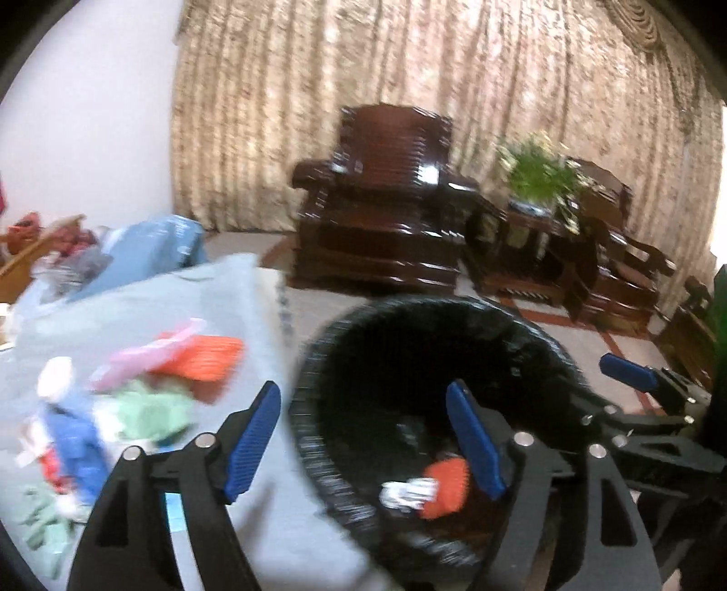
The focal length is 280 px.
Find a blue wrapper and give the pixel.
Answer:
[73, 446]

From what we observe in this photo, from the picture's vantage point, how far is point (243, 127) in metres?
1.60

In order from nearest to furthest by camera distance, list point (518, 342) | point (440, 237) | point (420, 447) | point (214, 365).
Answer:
point (214, 365) → point (518, 342) → point (420, 447) → point (440, 237)

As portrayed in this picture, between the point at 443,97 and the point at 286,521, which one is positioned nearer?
the point at 286,521

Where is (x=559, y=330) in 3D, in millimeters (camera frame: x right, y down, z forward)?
(1034, 109, 1212)

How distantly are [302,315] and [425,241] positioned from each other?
0.62m

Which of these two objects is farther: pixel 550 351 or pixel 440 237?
pixel 440 237

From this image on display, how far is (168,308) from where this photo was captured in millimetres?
344

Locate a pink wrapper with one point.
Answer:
(145, 355)

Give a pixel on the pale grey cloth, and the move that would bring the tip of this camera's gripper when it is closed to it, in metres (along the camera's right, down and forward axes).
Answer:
(150, 313), offset (-0.321, -0.029, 0.199)

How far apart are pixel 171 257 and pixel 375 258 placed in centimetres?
83.0

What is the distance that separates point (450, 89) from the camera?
1.34 metres

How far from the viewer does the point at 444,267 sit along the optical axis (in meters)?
1.19

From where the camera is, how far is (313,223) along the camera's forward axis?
1.18m

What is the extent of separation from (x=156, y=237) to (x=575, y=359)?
1.71 meters

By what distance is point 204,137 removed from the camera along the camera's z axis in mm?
1625

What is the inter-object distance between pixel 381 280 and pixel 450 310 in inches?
35.61

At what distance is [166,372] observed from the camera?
8.64 inches

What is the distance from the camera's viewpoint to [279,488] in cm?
17.2

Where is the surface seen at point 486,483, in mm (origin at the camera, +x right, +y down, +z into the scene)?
(36, 51, 64)
